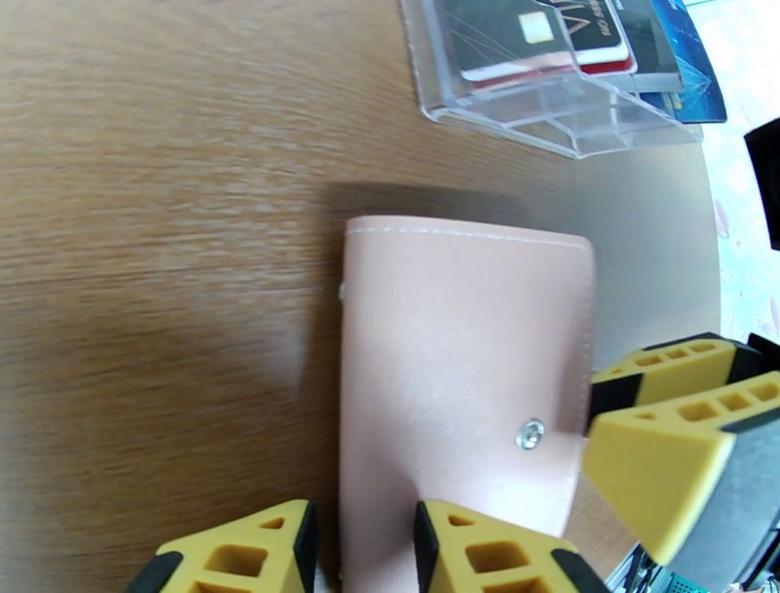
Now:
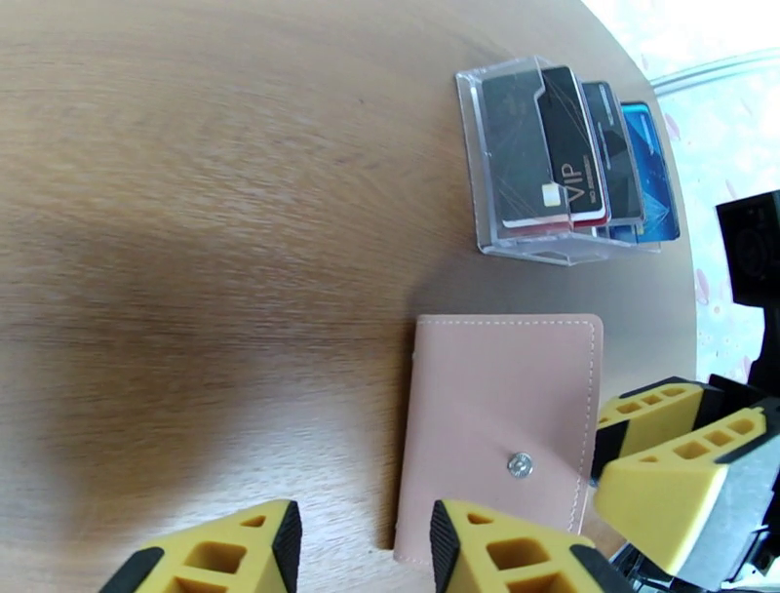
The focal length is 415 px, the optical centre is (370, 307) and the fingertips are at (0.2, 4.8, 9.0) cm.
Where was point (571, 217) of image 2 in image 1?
[576, 57]
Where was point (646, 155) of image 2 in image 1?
[668, 9]
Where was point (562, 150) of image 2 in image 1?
out of view
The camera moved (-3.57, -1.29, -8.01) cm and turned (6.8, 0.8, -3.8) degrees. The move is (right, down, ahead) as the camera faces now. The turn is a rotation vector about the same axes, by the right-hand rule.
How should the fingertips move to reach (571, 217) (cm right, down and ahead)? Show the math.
Same point in image 1: (576, 57)
Lens distortion: too large to triangulate
Estimated depth ~ 17.7 cm
Right of the camera ~ 9.7 cm
Down from the camera ~ -4.3 cm
From the fingertips = (right, down, depth) - fingertips = (9.7, -4.3, 17.7) - (0.2, 4.8, 9.0) = (9.5, -9.1, 8.7) cm
Is that point where the fingertips would close? no
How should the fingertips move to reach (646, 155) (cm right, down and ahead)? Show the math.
Same point in image 1: (668, 9)
Lens distortion: too large to triangulate
Estimated depth ~ 19.3 cm
Right of the camera ~ 16.9 cm
Down from the camera ~ -9.2 cm
From the fingertips = (right, down, depth) - fingertips = (16.9, -9.2, 19.3) - (0.2, 4.8, 9.0) = (16.7, -14.0, 10.3) cm
Is that point where the fingertips would close? no
